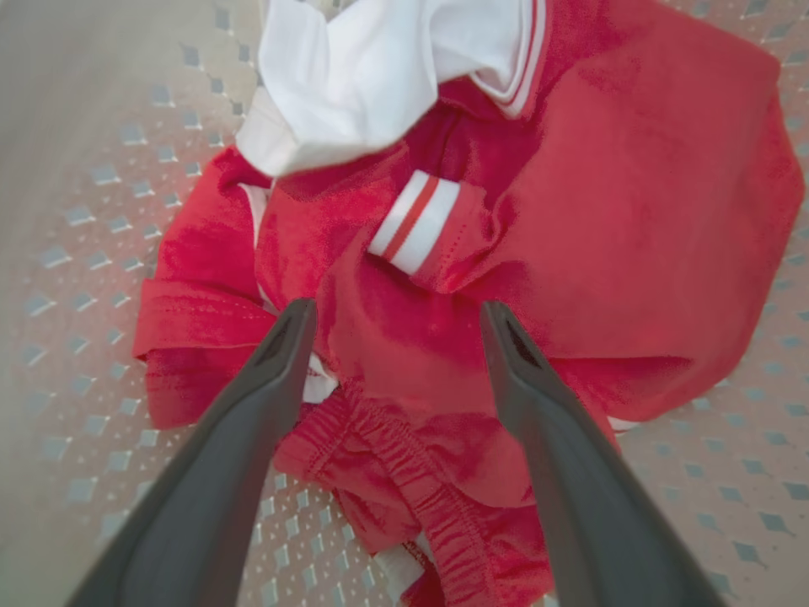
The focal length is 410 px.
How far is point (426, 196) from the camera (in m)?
0.138
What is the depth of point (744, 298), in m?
0.156
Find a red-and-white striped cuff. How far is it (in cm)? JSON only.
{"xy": [410, 228], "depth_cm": 13.8}
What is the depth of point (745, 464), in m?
0.141
